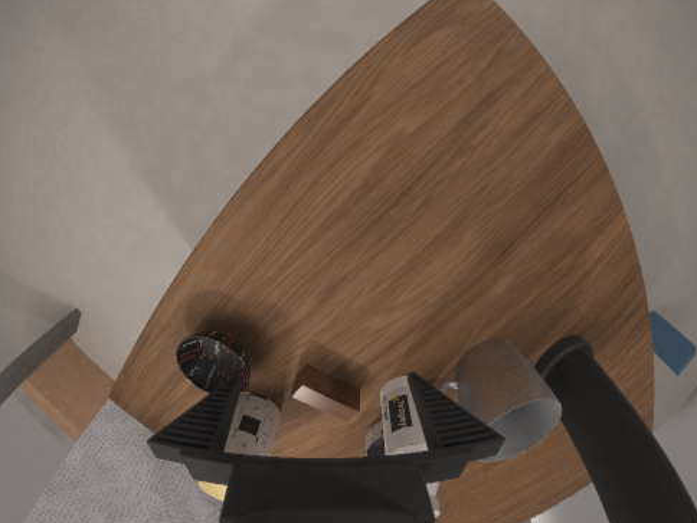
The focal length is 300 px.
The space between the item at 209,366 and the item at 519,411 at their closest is 6.9 inches.
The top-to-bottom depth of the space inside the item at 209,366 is 1.1 inches.
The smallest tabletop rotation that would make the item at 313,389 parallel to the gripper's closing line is 33 degrees.
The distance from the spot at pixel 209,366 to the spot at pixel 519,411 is 13.5 inches.
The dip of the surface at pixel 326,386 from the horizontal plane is 89 degrees.
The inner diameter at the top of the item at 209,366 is 3.1 inches.
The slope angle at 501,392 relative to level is 87 degrees.
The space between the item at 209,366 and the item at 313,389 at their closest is 1.7 inches.
